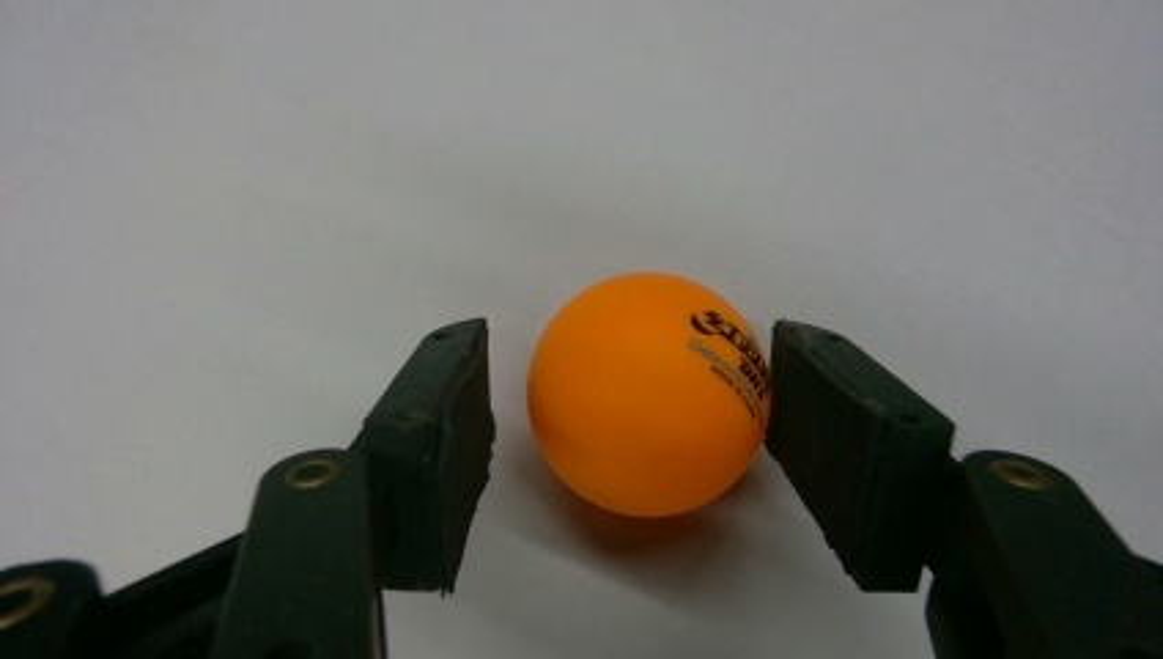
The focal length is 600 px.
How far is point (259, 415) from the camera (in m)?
0.117
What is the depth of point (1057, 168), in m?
0.145
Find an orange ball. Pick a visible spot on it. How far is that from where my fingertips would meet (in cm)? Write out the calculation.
Where the fingertips would meet: pixel (627, 374), depth ≈ 11.2 cm
Orange ball: pixel (648, 369), depth ≈ 7.8 cm
Ahead = object depth - fingertip depth = 7.8 - 11.2 = -3.4 cm
Right of the fingertips ≈ 0.0 cm
Down from the fingertips ≈ -0.3 cm
Total distance = √(ahead² + right² + down²) = √((-3.4)² + 0.0² + (-0.3)²) = 3.4 cm
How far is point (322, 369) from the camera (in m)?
0.121
